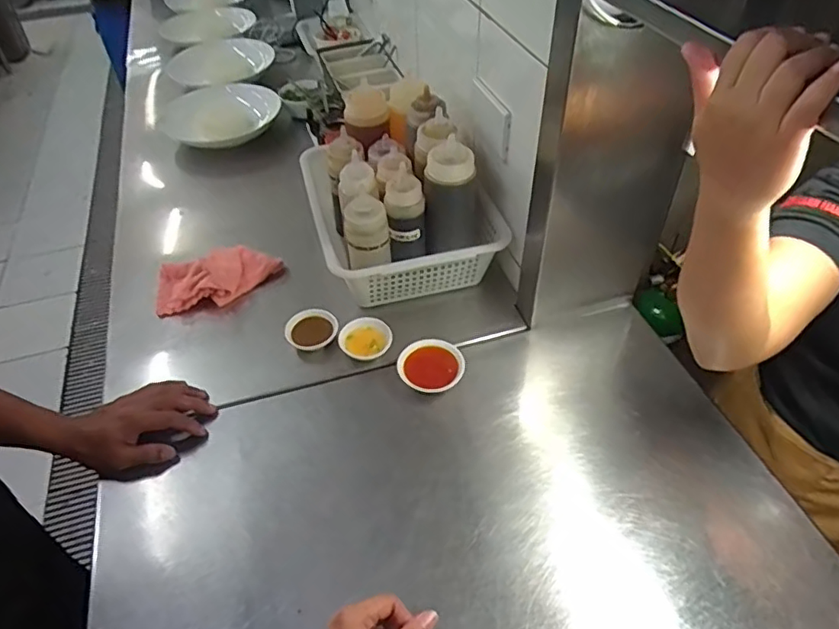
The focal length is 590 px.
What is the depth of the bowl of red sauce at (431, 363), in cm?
78.7
